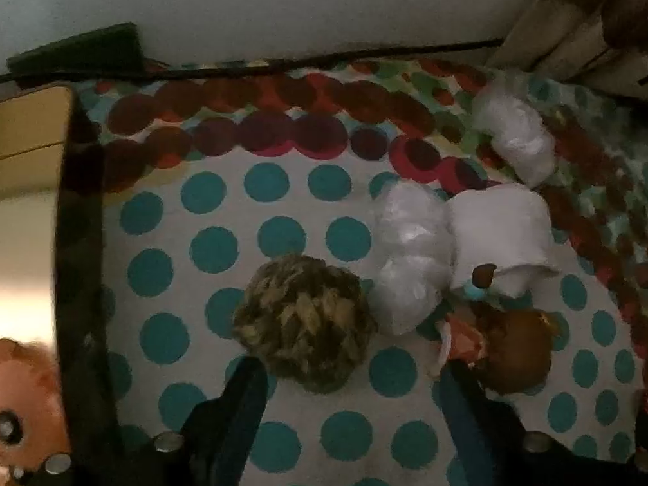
Scanning sideways across the image, starting from which edge, right or left, would the brown round toy turn up later? Format: JSON
Answer:
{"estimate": "left"}
Explaining to a person looking back at the camera: is the brown round toy on their left or right relative to the woven brown-yellow ball? Format: JSON
Answer:
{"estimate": "left"}
